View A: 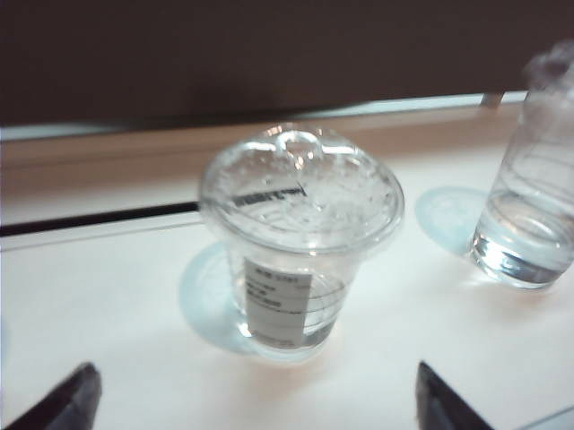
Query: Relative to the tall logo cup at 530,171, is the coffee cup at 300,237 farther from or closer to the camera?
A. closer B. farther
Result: A.
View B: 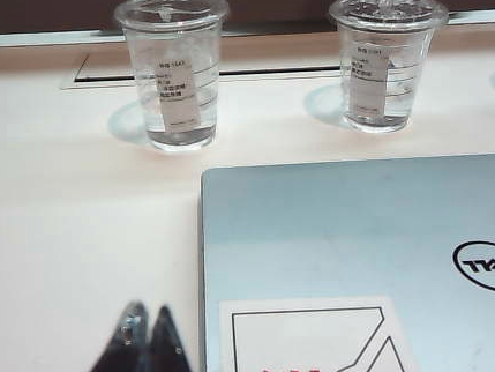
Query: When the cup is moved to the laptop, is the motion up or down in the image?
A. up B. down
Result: B.
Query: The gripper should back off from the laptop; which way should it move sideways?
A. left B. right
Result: A.
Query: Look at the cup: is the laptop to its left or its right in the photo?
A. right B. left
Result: A.
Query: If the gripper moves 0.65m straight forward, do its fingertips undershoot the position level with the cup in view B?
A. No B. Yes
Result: A.
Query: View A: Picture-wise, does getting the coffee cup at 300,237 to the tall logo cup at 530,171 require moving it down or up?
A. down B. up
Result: B.
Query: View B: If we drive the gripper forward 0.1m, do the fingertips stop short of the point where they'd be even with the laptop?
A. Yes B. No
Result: A.
